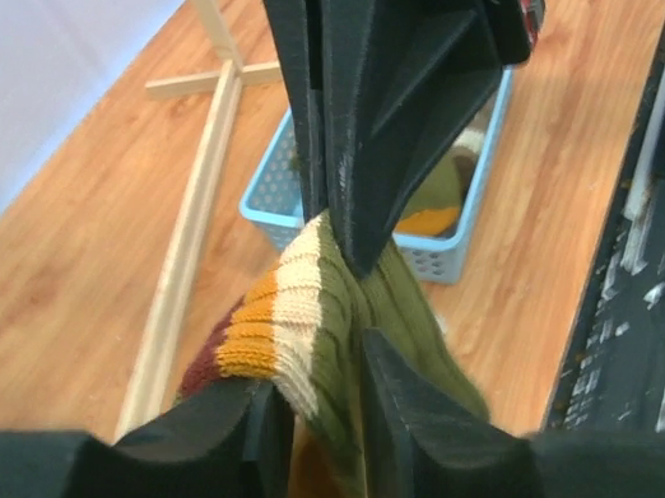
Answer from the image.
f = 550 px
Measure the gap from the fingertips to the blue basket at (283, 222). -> 35.1 cm
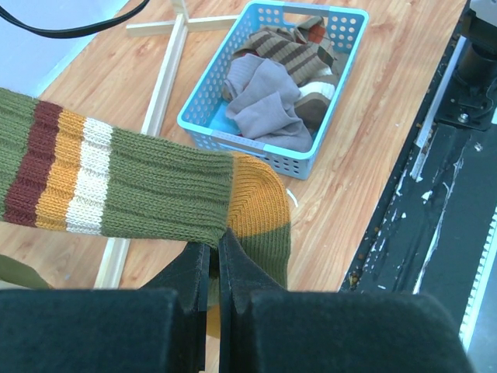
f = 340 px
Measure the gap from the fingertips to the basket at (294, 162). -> 33.4 cm
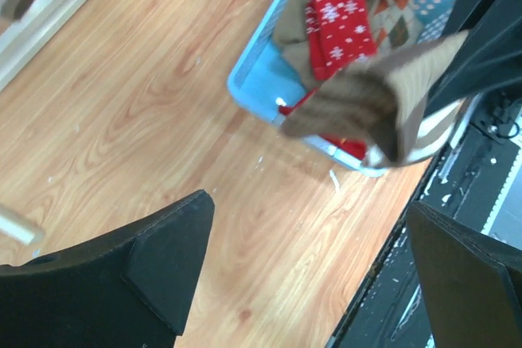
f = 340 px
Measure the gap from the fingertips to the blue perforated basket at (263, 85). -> 34.0 cm
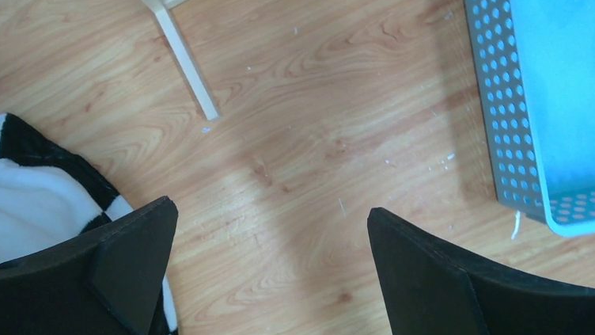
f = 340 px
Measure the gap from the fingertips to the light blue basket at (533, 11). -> 39.7 cm
